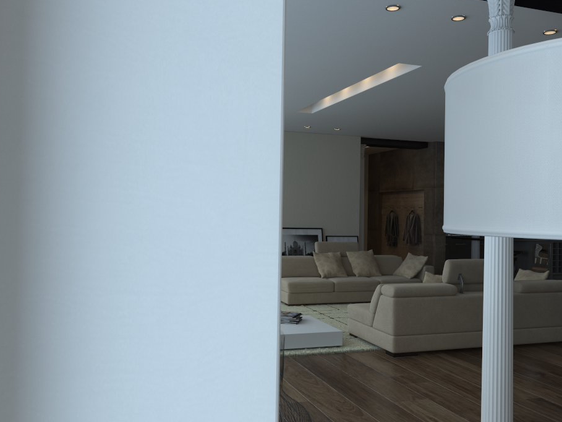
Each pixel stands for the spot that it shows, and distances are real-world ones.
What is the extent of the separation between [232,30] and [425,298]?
5265mm

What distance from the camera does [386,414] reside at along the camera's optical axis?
390 centimetres

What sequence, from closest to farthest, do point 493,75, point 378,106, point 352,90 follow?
point 493,75, point 352,90, point 378,106

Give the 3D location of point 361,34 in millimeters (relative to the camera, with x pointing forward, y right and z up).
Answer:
(4847, 710, 1561)

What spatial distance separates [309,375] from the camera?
4.77 m

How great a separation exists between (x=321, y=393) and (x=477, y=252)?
9217mm

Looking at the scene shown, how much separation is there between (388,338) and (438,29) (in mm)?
2943

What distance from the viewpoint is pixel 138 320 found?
602 millimetres

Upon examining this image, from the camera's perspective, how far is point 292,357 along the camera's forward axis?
17.6ft

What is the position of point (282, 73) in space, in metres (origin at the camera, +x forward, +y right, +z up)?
(0.66, 0.00, 0.17)

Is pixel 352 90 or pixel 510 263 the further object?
pixel 352 90

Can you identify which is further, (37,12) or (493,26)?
(493,26)

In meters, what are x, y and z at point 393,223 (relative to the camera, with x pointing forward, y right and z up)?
(13.30, 2.71, -0.30)

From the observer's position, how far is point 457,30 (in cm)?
472

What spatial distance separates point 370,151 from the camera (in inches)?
543

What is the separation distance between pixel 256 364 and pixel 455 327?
544cm

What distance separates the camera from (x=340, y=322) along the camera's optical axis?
7103 mm

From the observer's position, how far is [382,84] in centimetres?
669

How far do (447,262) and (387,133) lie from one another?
17.0ft

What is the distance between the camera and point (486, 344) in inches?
140

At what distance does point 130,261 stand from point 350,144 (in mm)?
10629

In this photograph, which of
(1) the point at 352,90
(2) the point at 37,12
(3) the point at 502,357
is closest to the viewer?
(2) the point at 37,12

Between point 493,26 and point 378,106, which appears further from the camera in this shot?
point 378,106
